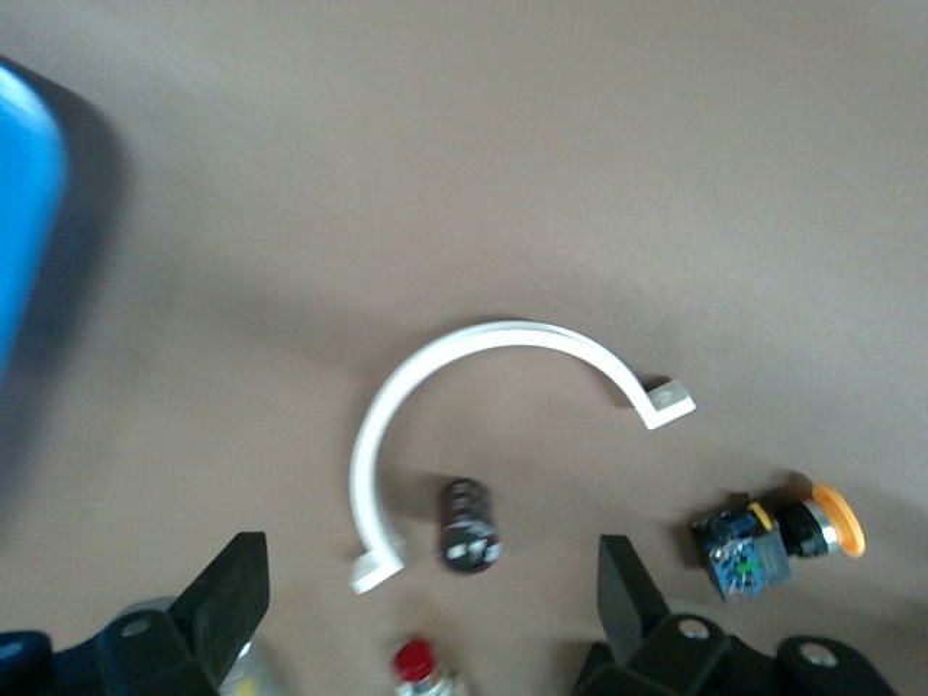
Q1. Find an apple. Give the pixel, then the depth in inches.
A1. I can't answer that: there isn't an apple in the photo.

Q2. Point to the white curved clip.
A2. 435,363

